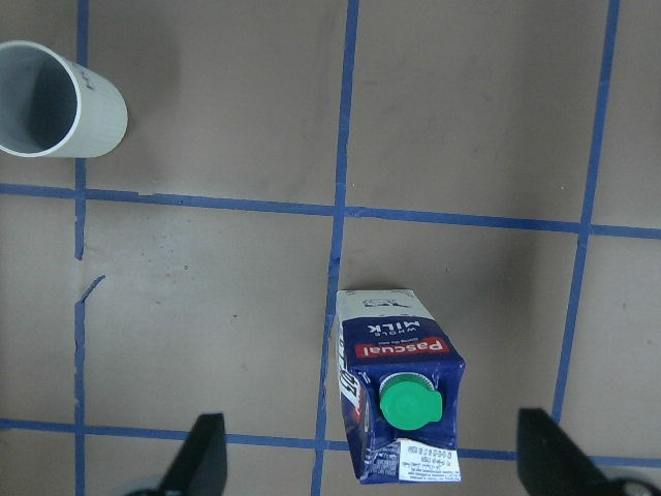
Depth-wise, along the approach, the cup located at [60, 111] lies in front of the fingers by 29.5 cm.
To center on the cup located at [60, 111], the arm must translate left.
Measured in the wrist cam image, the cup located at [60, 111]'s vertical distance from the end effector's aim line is 15.8 cm up.
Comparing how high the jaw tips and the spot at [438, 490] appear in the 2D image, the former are higher.
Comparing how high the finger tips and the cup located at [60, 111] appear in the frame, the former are lower.
